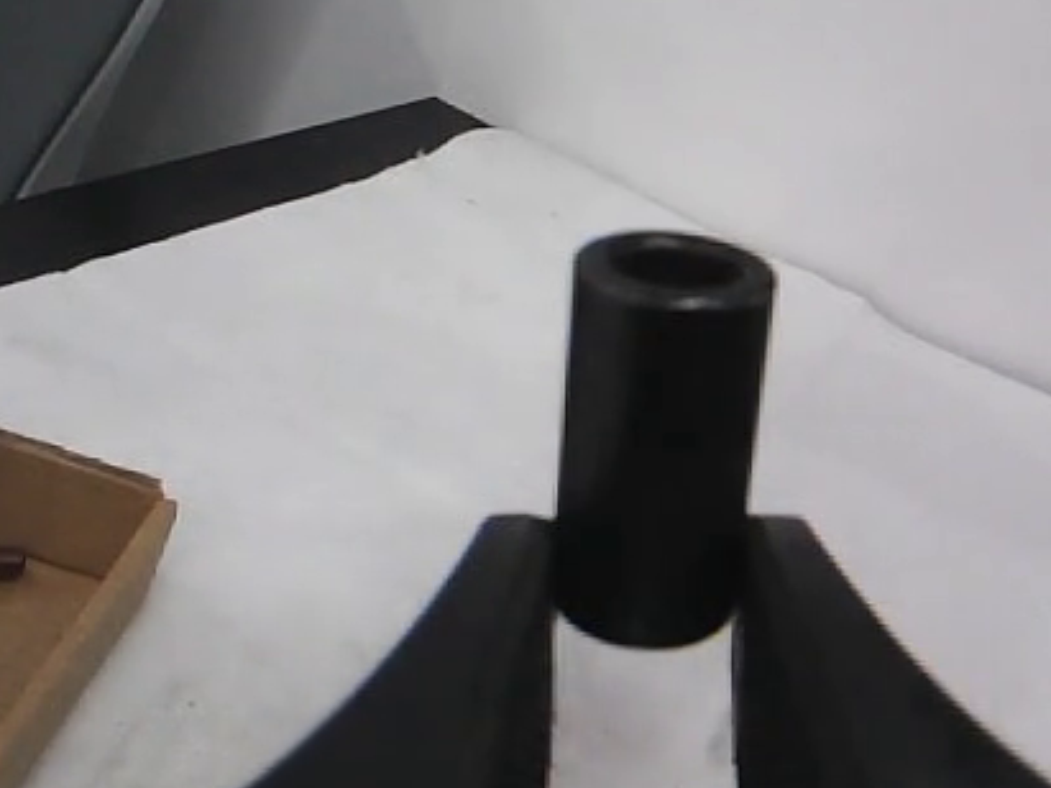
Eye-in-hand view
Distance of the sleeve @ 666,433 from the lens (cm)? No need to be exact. 11 cm, roughly.
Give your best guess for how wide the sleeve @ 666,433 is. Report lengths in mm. roughly 17 mm
